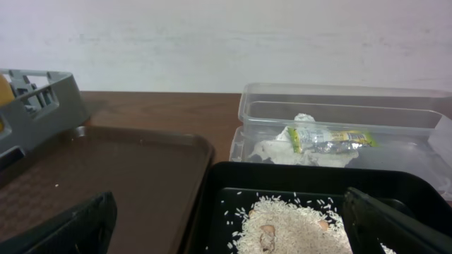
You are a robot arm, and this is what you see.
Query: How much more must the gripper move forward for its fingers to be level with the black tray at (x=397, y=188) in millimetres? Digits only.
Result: 161
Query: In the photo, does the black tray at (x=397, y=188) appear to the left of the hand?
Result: no
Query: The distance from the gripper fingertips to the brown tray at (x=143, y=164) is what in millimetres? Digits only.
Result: 304
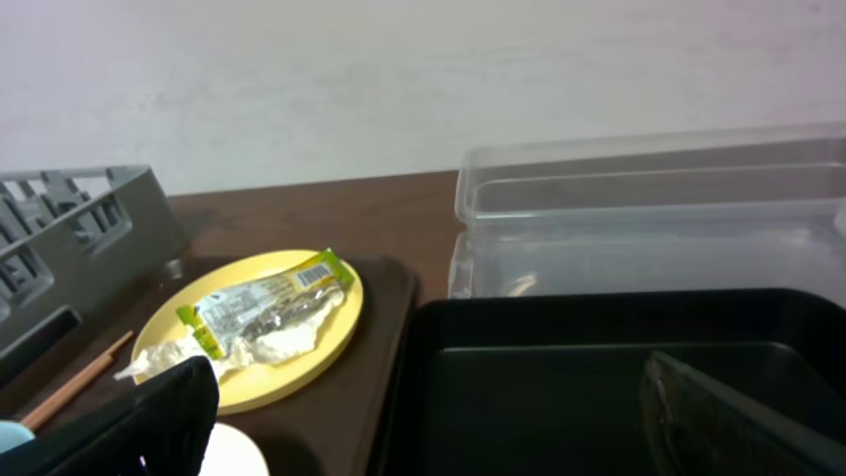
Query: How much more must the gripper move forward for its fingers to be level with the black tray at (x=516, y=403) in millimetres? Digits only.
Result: 133
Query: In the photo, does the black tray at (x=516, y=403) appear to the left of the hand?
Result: no
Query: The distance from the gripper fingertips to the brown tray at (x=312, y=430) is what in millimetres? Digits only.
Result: 215
